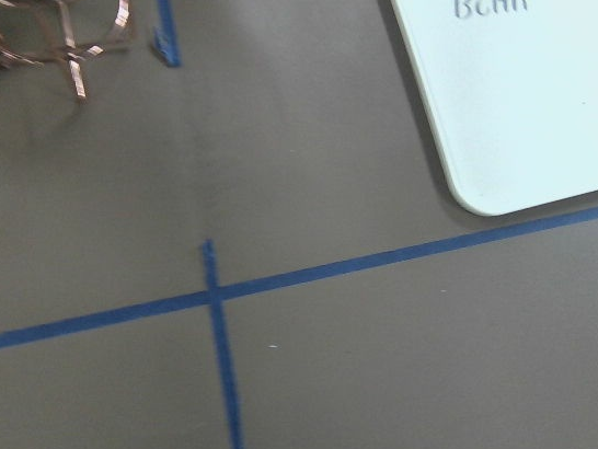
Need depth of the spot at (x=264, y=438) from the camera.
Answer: I'd say 33.7 cm.
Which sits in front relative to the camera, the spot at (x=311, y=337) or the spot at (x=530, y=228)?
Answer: It looks like the spot at (x=311, y=337) is nearer.
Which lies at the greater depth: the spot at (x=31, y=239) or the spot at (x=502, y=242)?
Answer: Farther: the spot at (x=502, y=242)
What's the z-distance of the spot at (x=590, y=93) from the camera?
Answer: Maybe 46.3 cm.
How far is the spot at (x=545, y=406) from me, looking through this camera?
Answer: Somewhere near 38.4 cm.
